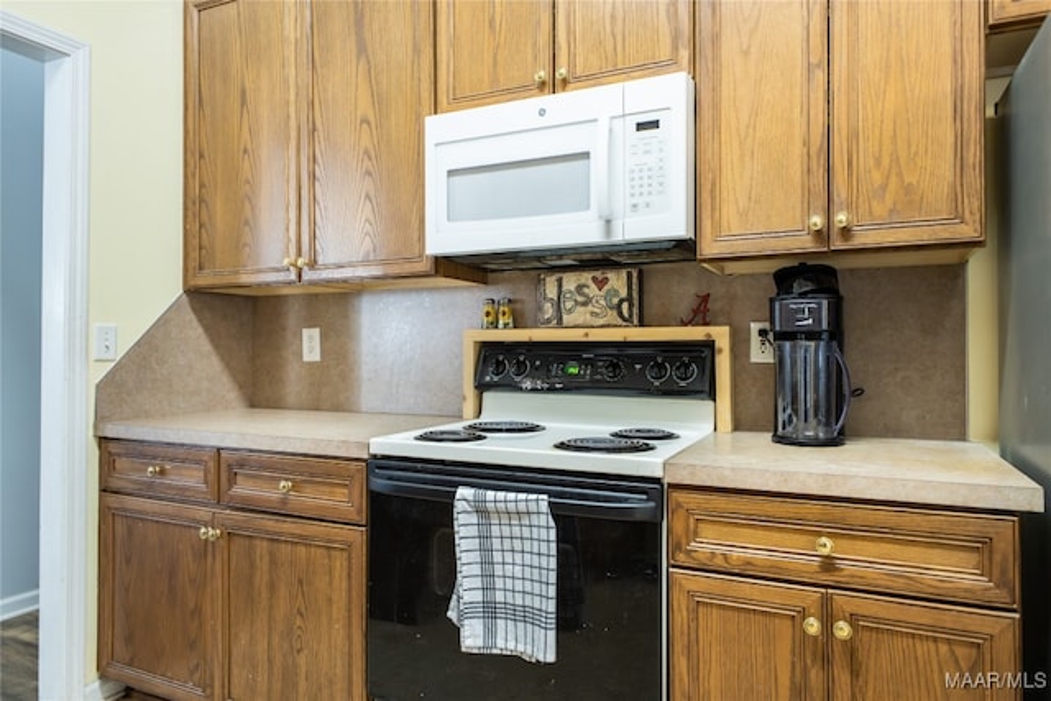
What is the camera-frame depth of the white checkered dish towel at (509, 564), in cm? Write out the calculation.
Edges: (509, 492), (501, 655)
Physical span parallel to the image plane ≈ 35.9 cm
Span in the image = √((509 − 501)² + (655 − 492)²) = 163 px
Focal length ≈ 670 px
Depth = focal length × physical span ÷ span in the image = 670 × 35.9 ÷ 163 = 147.6 cm
